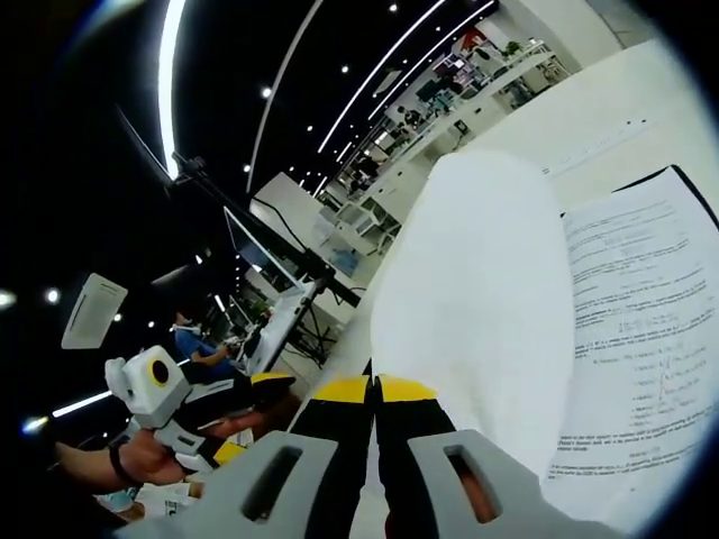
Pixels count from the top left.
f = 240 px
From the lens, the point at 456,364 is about 21.8 cm away.
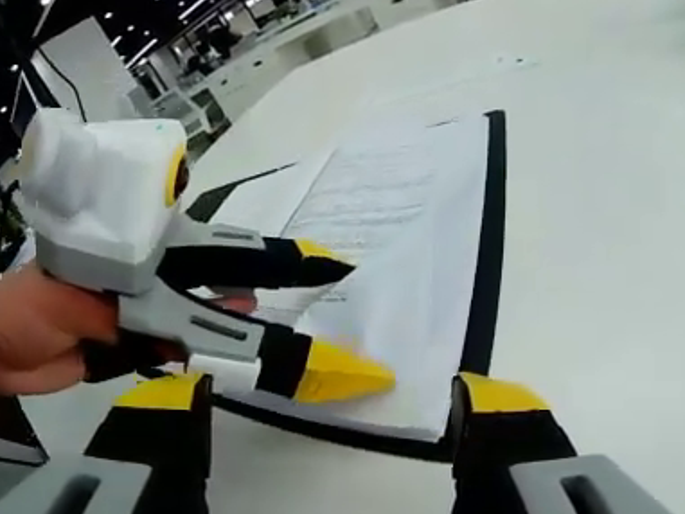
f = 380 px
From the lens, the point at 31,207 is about 12.3 cm away.
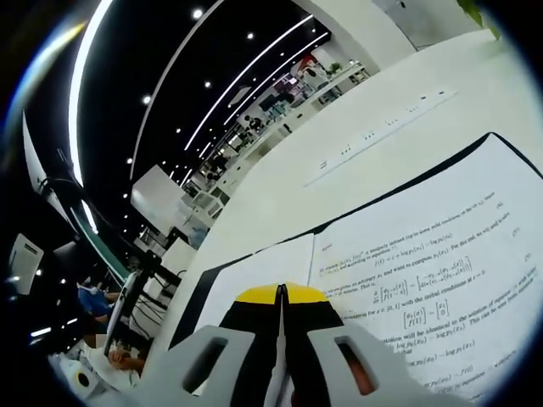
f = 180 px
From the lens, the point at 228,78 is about 383.8 cm away.
